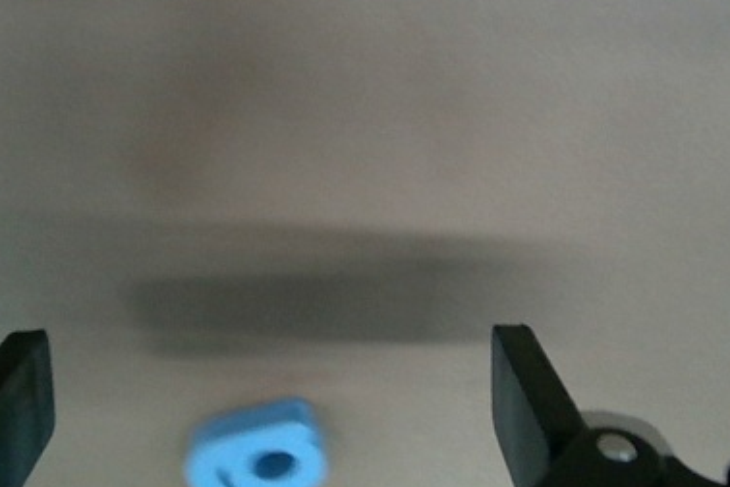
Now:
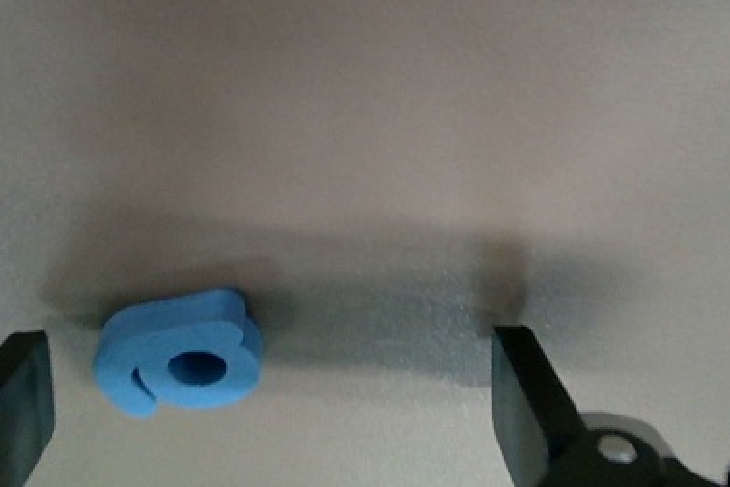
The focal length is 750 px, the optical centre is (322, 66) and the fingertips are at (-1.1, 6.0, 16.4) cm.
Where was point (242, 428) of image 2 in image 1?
out of view
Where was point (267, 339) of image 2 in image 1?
[330, 438]
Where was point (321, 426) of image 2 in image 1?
out of view
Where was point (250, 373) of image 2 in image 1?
[319, 467]
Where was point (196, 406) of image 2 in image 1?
out of view
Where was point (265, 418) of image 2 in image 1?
out of view
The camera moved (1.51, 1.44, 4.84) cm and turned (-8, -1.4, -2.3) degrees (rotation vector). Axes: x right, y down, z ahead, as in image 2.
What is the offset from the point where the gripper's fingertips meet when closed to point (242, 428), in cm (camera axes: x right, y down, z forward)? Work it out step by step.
Same point in image 1: out of view, so can't triangulate
Depth ≈ 16.1 cm
Right of the camera = (x − centre x) × depth / focal length = (242 − 322) × 16.1 / 750 = -1.7 cm
Down from the camera = (y − centre y) × depth / focal length = (428 − 66) × 16.1 / 750 = 7.8 cm
From the fingertips = (right, down, depth) − fingertips = (-1.7, 7.8, 16.1) − (-1.1, 6.0, 16.4) = (-0.6, 1.8, -0.3) cm
Would the fingertips close on that exact spot? maybe
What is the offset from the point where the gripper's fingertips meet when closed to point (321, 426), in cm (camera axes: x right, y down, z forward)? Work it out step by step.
Same point in image 1: out of view, so can't triangulate
Depth ≈ 16.0 cm
Right of the camera = (x − centre x) × depth / focal length = (321 − 322) × 16.0 / 750 = 0.0 cm
Down from the camera = (y − centre y) × depth / focal length = (426 − 66) × 16.0 / 750 = 7.7 cm
From the fingertips = (right, down, depth) − fingertips = (0.0, 7.7, 16.0) − (-1.1, 6.0, 16.4) = (1.1, 1.7, -0.4) cm
Would the fingertips close on that exact spot? maybe
